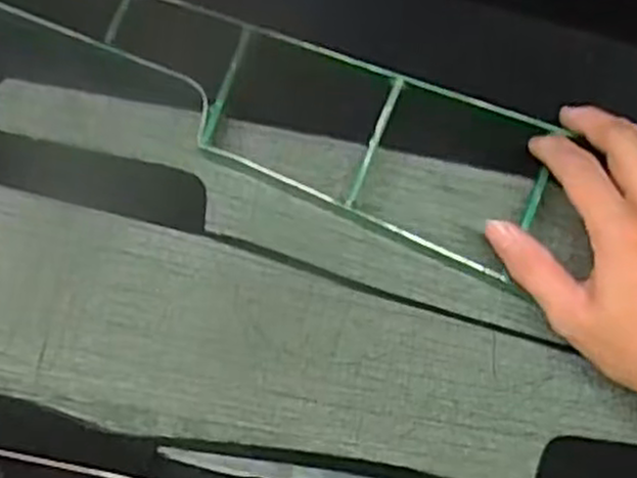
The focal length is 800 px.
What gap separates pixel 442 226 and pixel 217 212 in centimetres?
13.1

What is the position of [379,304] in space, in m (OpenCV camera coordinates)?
(0.035, 0.038, 0.461)

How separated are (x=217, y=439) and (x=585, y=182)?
241 millimetres

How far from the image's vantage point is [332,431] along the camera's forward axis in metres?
0.45

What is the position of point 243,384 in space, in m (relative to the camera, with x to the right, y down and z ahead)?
(-0.041, 0.081, 0.455)

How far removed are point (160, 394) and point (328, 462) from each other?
0.10 meters

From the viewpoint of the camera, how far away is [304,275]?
18.37 inches

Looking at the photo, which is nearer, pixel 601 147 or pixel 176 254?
pixel 601 147

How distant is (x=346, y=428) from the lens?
44.7 cm

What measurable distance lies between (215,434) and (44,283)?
126 mm

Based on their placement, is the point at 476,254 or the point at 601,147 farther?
the point at 476,254

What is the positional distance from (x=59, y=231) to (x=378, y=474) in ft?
0.73

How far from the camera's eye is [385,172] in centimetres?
47.4

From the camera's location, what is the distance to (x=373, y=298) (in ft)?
1.51

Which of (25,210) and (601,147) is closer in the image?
(601,147)

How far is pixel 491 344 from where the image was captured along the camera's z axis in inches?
17.97

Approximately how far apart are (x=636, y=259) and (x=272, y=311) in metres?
0.20

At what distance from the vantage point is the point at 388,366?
0.46 meters

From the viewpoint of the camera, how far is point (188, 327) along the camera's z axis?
46.1 cm

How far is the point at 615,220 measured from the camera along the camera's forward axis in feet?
1.25

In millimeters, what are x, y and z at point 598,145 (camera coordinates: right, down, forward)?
(150, -50, 416)
